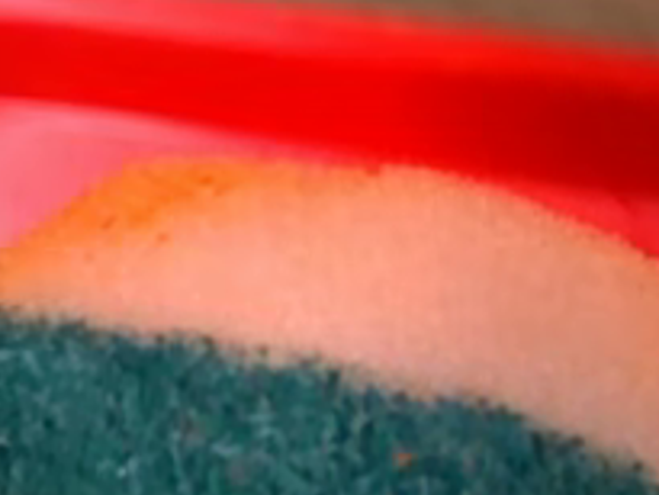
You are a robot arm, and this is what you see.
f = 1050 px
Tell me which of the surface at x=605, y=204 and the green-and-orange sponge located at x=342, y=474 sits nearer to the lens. It's the green-and-orange sponge located at x=342, y=474.
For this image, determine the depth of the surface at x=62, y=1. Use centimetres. I'd estimate 14 centimetres.
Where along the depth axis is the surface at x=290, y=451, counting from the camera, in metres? About 0.07 metres.
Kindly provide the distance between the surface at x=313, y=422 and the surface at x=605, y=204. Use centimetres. Approximately 9 centimetres.
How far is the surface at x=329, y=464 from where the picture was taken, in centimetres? I'd estimate 7 centimetres.
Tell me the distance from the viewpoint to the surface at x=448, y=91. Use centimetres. The depth is 14 centimetres.
